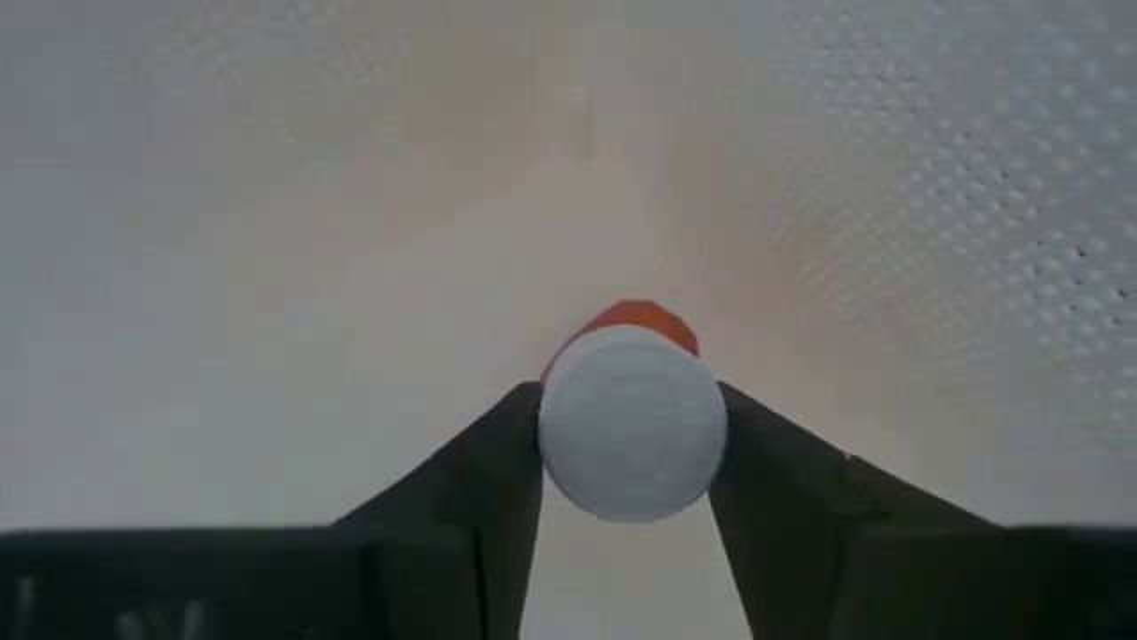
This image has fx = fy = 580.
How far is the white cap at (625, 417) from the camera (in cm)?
9.2
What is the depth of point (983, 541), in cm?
4.2
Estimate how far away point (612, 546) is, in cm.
18.0
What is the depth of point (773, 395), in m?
0.189
